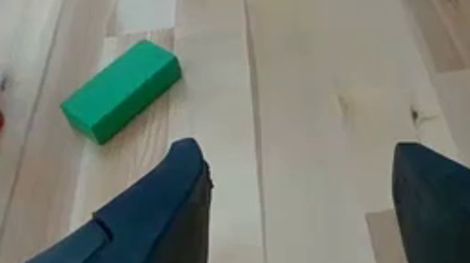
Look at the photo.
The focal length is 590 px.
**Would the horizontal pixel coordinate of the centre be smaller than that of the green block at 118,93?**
no

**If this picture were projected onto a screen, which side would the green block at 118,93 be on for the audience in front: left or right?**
left

